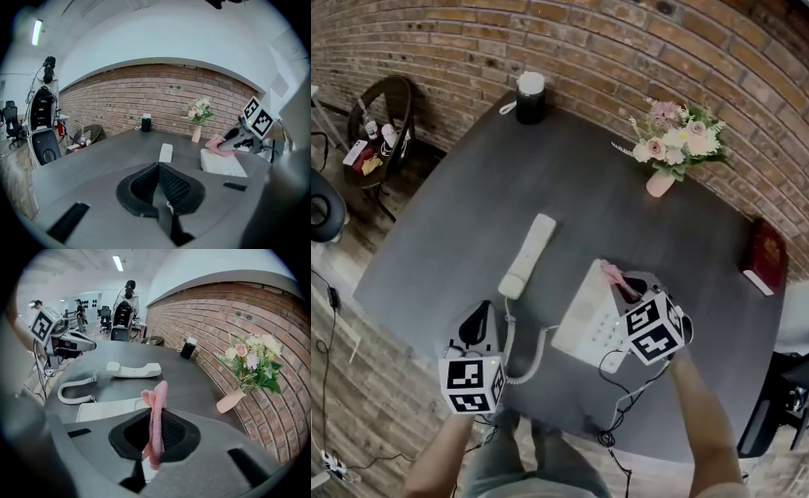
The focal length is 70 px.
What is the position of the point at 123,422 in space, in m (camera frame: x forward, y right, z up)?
(0.060, -0.033, -0.050)

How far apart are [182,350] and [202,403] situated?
41.5 centimetres

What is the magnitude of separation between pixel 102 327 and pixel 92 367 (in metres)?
4.101

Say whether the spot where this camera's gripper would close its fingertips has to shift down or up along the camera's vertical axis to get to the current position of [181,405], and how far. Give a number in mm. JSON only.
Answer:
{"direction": "down", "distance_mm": 65}

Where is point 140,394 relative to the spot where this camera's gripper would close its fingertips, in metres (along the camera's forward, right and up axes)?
(0.119, -0.045, -0.022)

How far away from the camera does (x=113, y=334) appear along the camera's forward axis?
109.1 centimetres

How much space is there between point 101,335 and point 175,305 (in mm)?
2762

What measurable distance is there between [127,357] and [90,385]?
22.2 cm

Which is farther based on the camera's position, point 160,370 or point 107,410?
point 160,370

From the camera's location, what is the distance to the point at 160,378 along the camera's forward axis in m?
0.306

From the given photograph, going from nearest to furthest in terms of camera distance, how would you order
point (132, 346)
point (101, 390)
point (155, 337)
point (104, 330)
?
point (101, 390) → point (132, 346) → point (155, 337) → point (104, 330)

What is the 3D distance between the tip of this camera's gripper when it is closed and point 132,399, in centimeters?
6.5

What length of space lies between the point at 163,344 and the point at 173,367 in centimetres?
91.6

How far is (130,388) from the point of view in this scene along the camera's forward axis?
233 mm

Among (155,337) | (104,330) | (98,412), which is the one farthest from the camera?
(104,330)

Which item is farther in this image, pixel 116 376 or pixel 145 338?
pixel 145 338

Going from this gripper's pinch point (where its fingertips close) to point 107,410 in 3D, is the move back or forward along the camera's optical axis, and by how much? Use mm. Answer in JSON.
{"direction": "forward", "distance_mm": 20}

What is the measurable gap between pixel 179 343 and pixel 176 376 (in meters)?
0.594

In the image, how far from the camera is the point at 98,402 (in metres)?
0.166

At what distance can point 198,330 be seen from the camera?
52.9cm

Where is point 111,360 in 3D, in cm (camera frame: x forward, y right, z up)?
(31.5, -21.5, 5.4)

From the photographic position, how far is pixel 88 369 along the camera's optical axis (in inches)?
9.26

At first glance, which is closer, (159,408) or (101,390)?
(159,408)

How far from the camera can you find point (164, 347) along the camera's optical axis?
1.992 ft

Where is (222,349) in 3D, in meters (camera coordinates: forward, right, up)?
(0.353, 0.414, 0.138)

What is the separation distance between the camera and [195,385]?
0.328 m

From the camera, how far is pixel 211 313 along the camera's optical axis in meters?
0.387
